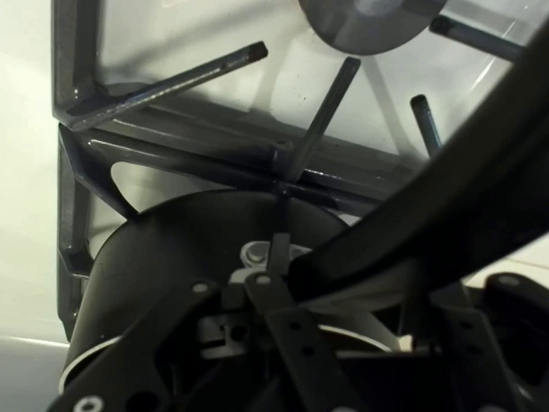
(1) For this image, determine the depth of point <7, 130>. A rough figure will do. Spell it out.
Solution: twenty-three centimetres
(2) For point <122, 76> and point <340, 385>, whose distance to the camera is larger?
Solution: point <122, 76>
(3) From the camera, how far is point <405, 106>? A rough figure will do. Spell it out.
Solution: twenty-six centimetres
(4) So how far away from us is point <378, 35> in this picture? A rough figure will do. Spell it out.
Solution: twenty centimetres
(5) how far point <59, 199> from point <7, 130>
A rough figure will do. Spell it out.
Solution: five centimetres
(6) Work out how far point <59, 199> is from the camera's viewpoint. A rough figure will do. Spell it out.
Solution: twenty-six centimetres
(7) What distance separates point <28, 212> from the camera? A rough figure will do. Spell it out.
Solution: twenty-eight centimetres
